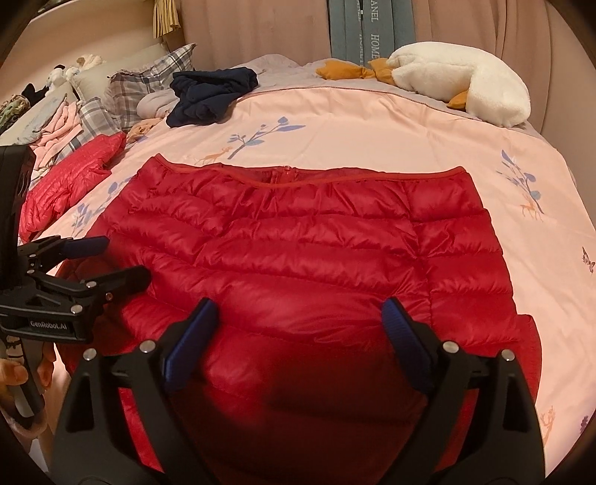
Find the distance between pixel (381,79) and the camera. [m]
Around 0.586 metres

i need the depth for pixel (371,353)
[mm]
Around 93 millimetres

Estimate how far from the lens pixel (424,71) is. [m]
Around 0.463 metres

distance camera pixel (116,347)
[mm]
Around 97 millimetres

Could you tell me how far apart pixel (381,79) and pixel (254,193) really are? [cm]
Around 69.8 centimetres

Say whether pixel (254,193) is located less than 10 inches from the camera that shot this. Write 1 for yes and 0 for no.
1

